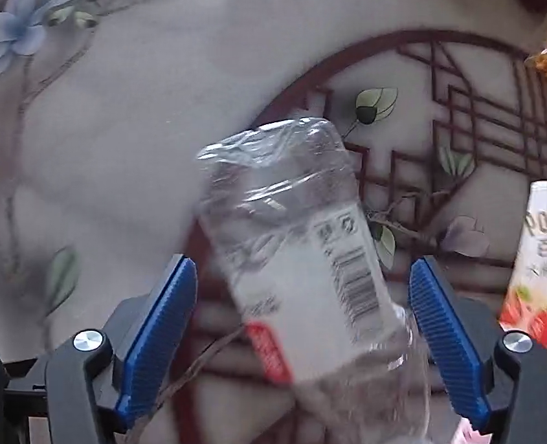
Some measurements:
Operator: Please report the distance between the lens and the round table @ (77, 149). Measure in m. Return JSON.
Robot: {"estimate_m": 0.179}
Operator: Between the point at (109, 37) and the point at (6, 197), which is at greater depth? Return JSON.
Robot: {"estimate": "point at (109, 37)"}
Operator: Estimate the distance that separates the point at (290, 6) and the round table @ (77, 149). Measure in m. Return JSON.
Robot: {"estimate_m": 0.153}
Operator: What's the depth to the point at (487, 112)? Measure in m. Return JSON.
Robot: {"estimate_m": 0.230}
Operator: How far off is the point at (247, 5) from whoever took this picture? Measure in m. Return JSON.
Robot: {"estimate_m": 0.215}
